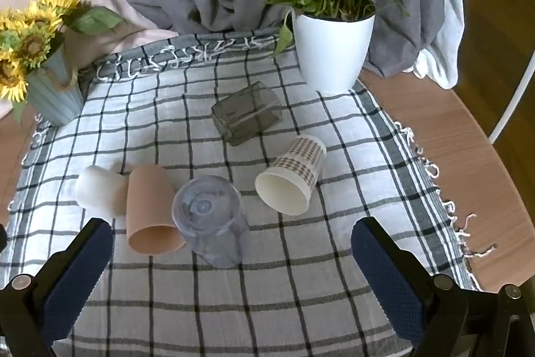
the patterned paper cup at (286, 183) overall length:
4.1 in
required jaw opening for the patterned paper cup at (286, 183):
2.3 in
the checked cloth z-depth:
10.9 in
